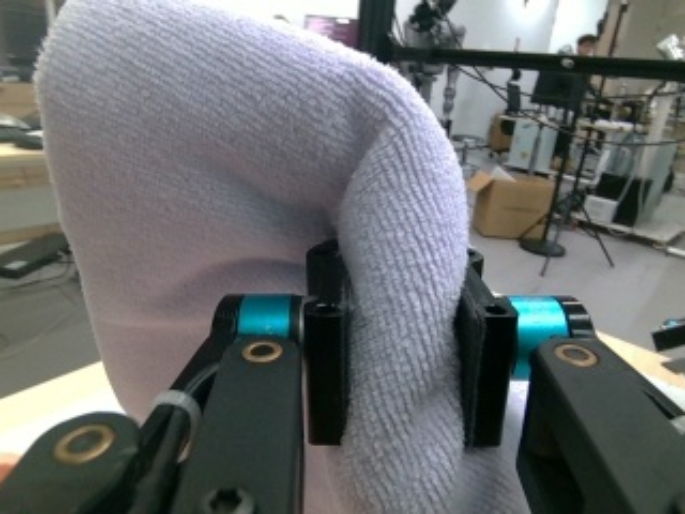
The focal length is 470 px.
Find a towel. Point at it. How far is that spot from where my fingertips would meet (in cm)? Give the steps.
Where the fingertips would meet: pixel (384, 287), depth ≈ 11.4 cm
Towel: pixel (245, 215), depth ≈ 9.3 cm
Ahead = object depth - fingertip depth = 9.3 - 11.4 = -2.1 cm
Right of the fingertips ≈ -3.0 cm
Down from the fingertips ≈ -1.6 cm
Straight-line distance = sqrt(ahead^2 + right^2 + down^2) = sqrt((-2.1)^2 + (-3.0)^2 + (-1.6)^2) = 4.0 cm
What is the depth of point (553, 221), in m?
2.865
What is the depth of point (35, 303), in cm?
178.5
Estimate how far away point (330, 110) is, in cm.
8.2
